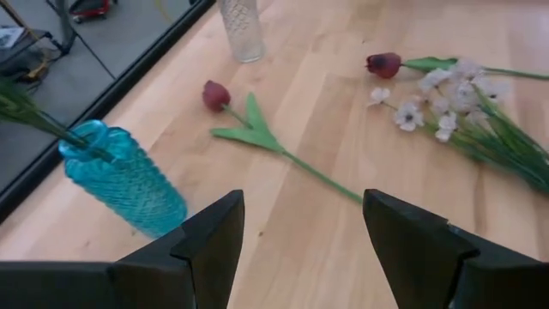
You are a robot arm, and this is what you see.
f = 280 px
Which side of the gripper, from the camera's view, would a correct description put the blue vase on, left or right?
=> Left.
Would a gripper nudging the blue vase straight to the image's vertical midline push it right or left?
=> Right.
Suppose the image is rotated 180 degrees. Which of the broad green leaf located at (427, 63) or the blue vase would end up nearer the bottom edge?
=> The broad green leaf.
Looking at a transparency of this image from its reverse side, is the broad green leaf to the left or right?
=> Left.
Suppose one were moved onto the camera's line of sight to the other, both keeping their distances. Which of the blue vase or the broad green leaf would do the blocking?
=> The blue vase.
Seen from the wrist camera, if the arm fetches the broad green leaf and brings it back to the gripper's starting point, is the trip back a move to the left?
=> Yes.
